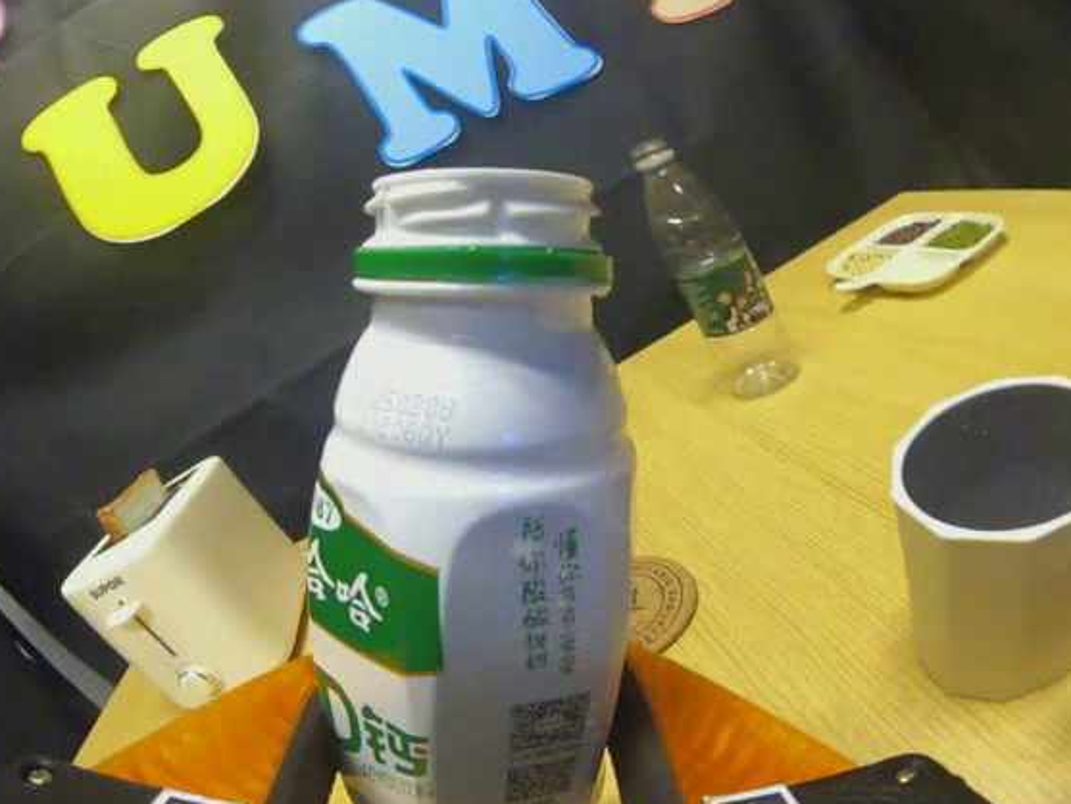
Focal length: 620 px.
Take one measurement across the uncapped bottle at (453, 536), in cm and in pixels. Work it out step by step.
True size ≈ 4.7 cm
Edges: (315, 532), (630, 542)
Apparent size = √((630 - 315)² + (542 - 532)²) = 315 px
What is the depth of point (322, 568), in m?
0.091
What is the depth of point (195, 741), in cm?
8.4
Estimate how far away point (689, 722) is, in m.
0.095
